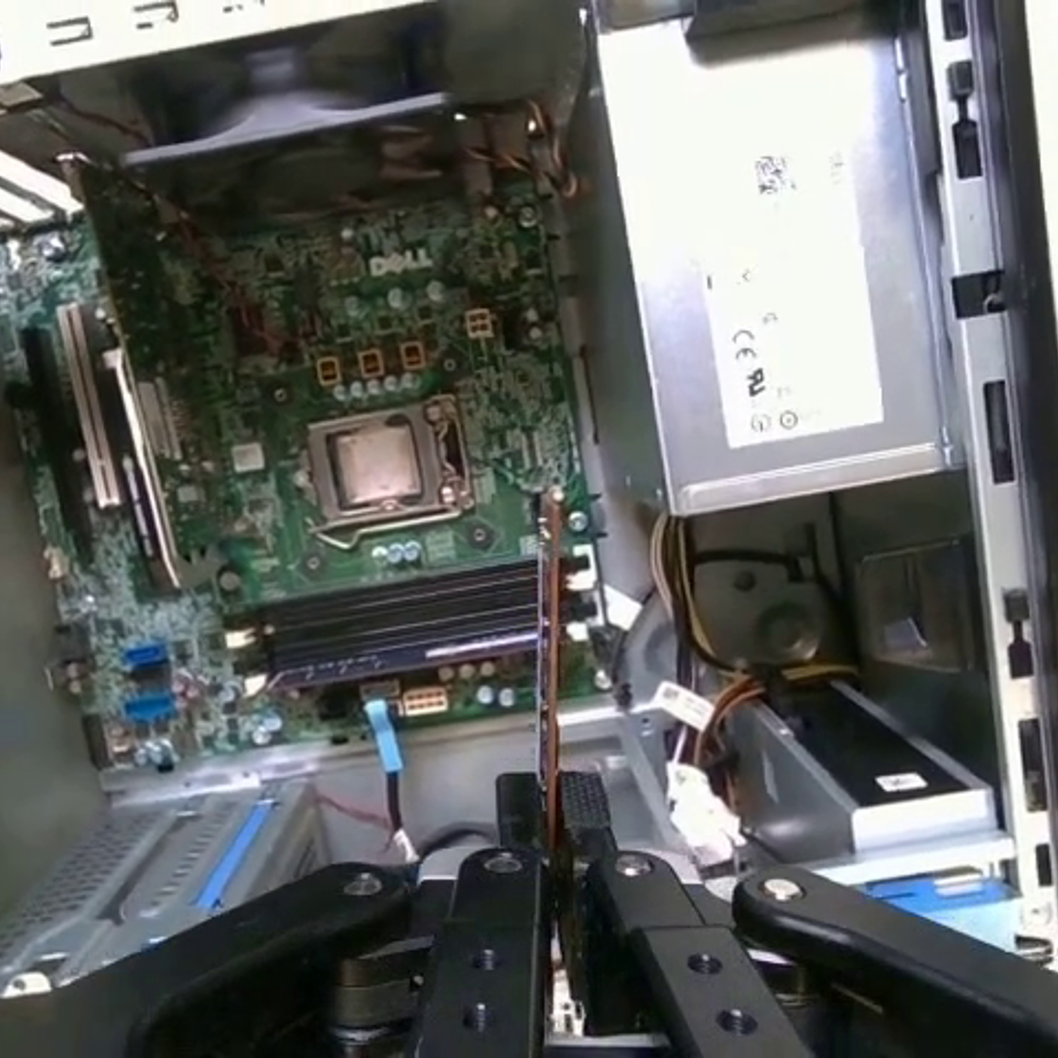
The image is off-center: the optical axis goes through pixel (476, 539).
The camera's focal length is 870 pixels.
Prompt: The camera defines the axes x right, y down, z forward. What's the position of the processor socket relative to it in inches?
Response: (-1.6, -1.2, 14.9)

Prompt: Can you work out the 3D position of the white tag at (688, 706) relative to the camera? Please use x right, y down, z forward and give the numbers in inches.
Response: (3.5, 2.8, 14.4)

